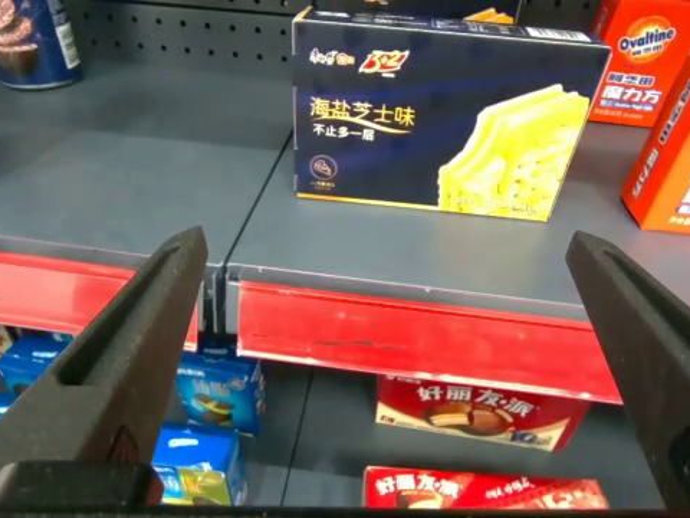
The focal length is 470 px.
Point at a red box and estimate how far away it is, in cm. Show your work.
Position in the image: (500, 416)
Endpoints: (379, 398), (576, 427)
Size in the image = √((576 - 379)² + (427 - 398)²) = 199 px
True size ≈ 26.5 cm
Distance from the camera = focal length · true size / size in the image = 470 · 26.5 / 199 = 62.6 cm
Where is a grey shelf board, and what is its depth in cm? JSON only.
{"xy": [476, 261], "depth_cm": 28.1}
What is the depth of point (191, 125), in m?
0.396
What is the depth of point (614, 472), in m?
0.641
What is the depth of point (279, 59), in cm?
48.2
